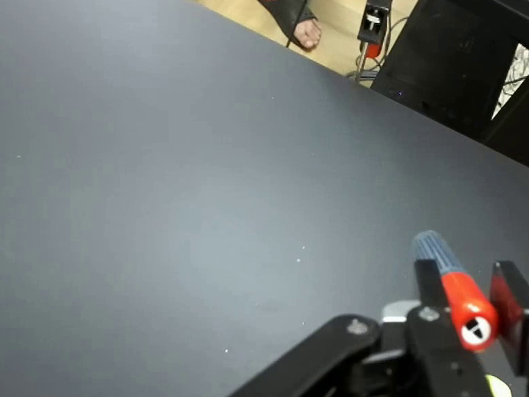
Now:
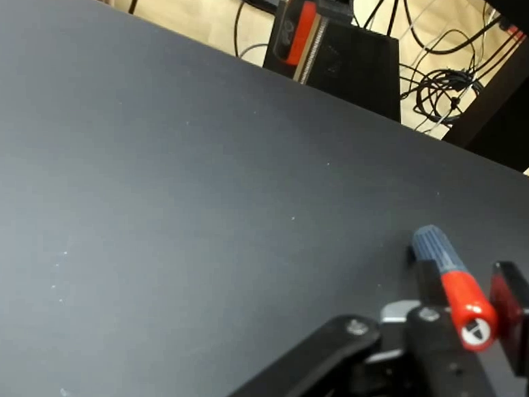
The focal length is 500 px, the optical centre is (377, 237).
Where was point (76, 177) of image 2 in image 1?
[215, 117]
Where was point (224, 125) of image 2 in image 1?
[291, 98]
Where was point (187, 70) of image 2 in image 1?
[281, 66]
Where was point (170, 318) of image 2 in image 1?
[237, 184]
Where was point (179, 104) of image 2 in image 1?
[271, 85]
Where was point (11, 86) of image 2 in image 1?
[198, 72]
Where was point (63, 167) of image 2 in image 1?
[211, 112]
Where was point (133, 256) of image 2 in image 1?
[229, 156]
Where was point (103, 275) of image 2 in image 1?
[216, 161]
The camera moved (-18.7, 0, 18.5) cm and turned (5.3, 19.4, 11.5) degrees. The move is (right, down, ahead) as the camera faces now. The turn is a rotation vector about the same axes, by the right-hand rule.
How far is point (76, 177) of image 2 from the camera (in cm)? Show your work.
Match in image 1: (215, 117)
Lens distortion: small
Without the rotation = (215, 117) rotated by (-5.3, -19.4, -11.5) degrees = (-20, 206)
Parallax in x = -20 - 76 = -96 px
Pixels from centre = -20 - 377 = -397 px
Depth = (focal length * move right - pixels from centre * move ahead) / parallax = (500 * (-18.7) - (-397) * 18.5) / (-96) = (-9350 - (-7344.5)) / (-96) = -2005.5 / (-96) = 20.9 cm
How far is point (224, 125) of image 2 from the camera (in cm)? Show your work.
Match in image 1: (291, 98)
Lens distortion: small
Without the rotation = (291, 98) rotated by (-5.3, -19.4, -11.5) degrees = (77, 172)
Parallax in x = 77 - 224 = -147 px
Pixels from centre = 77 - 377 = -300 px
Depth = (focal length * move right - pixels from centre * move ahead) / parallax = (500 * (-18.7) - (-300) * 18.5) / (-147) = (-9350 - (-5550)) / (-147) = -3800 / (-147) = 25.9 cm
